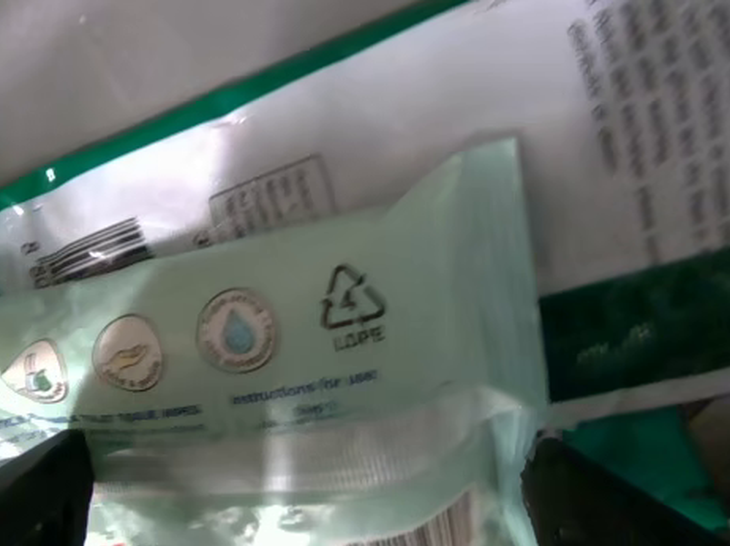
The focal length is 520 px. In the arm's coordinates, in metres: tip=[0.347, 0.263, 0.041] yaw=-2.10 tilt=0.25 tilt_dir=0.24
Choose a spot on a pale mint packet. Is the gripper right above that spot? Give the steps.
Pale mint packet: pixel (294, 371)
Going straight down, the gripper lands at: (308, 465)
Gap right in the picture ≈ -0.001 m
Gap up in the picture ≈ 0.025 m
Picture right, in the arm's axes = (cos(yaw), sin(yaw)) = (cos(-2.10), sin(-2.10)) = (-0.505, -0.863)
Picture up, in the arm's axes = (-sin(yaw), cos(yaw)) = (0.863, -0.505)
Move = gap right · picture right + gap up · picture up = -0.001 · (-0.505, -0.863) + 0.025 · (0.863, -0.505) = (0.022, -0.012) m
Goal = tip + move = (0.347, 0.263) + (0.022, -0.012) = (0.369, 0.251) m
Length of the move = √(0.022² + (-0.012)²) = 0.025 m
Lined up (within 0.02 m)? 0.025 ≥ 0.02, so no
